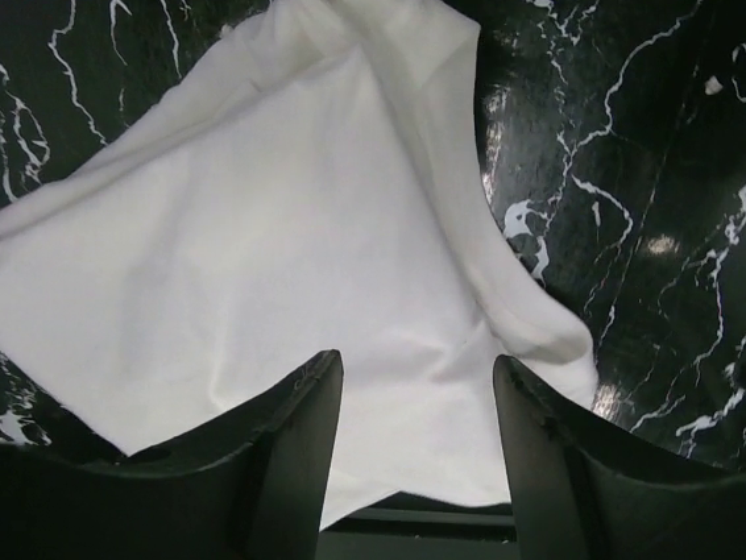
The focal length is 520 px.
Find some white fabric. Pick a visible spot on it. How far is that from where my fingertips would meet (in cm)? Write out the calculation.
Where the fingertips would meet: at (417, 370), depth ≈ 14.9 cm
White fabric: at (291, 210), depth ≈ 19.9 cm
Ahead = object depth − fingertip depth = 19.9 − 14.9 = 5.0 cm
Right of the fingertips ≈ -4.9 cm
Down from the fingertips ≈ -5.6 cm
Straight-line distance = √(ahead² + right² + down²) = √(5.0² + (-4.9)² + (-5.6)²) = 9.0 cm
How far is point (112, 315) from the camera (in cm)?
22.1
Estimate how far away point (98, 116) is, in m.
0.208
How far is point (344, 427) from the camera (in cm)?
24.9
